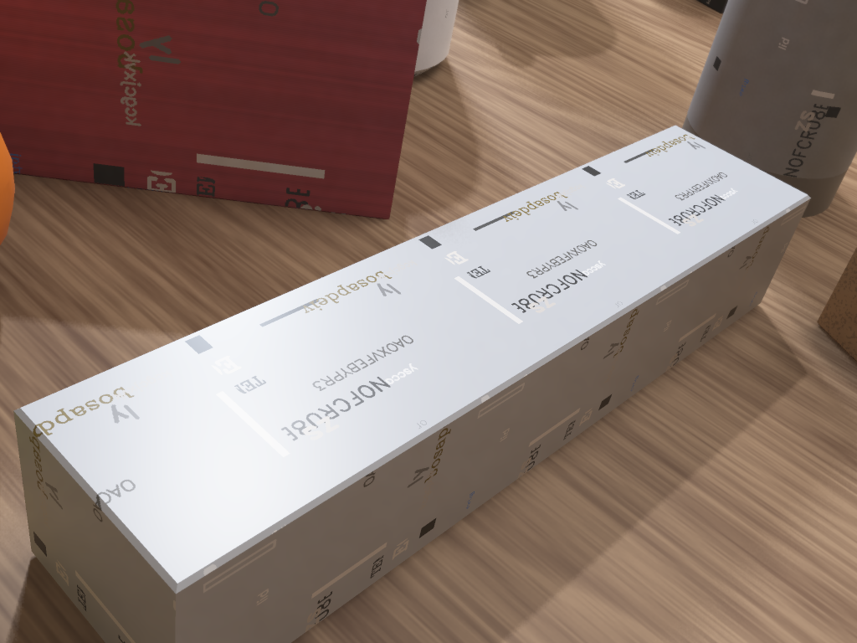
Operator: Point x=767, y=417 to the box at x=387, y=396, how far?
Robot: Close to 11.5 centimetres.
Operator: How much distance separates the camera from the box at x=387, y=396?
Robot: It's 16.9 centimetres away.
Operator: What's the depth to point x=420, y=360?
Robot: 17.8 centimetres or so.
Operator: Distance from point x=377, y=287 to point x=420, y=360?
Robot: It's about 2.2 centimetres.
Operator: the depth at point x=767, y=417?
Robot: It's 23.9 centimetres away.
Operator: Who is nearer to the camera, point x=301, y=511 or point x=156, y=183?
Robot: I'd say point x=301, y=511.
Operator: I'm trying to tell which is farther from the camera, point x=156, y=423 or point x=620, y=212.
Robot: The more distant is point x=620, y=212.
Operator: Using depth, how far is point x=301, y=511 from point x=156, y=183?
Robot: Straight line: 14.9 centimetres.
